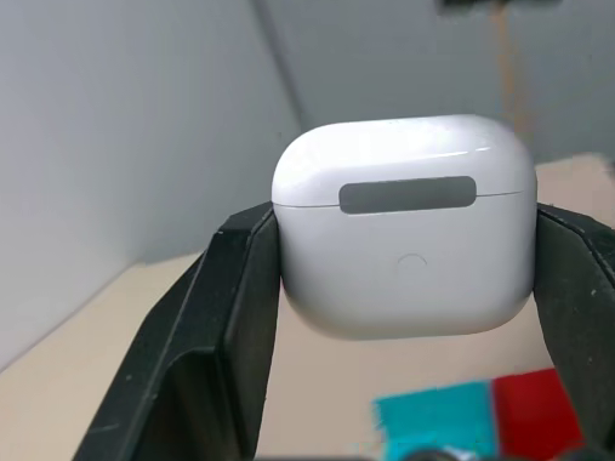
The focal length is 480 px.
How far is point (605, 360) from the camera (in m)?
0.067
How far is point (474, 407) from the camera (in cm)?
26.9
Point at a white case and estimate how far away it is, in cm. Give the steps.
Position in the image: (405, 217)
Edge pixels: (280, 236), (536, 219)
Size in pixels = sqrt((536 - 280)**2 + (236 - 219)**2) = 257 px
Real size ~ 4.8 cm
Distance = focal length * real size / size in pixels = 480 * 4.8 / 257 = 9.0 cm
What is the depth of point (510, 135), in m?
0.088
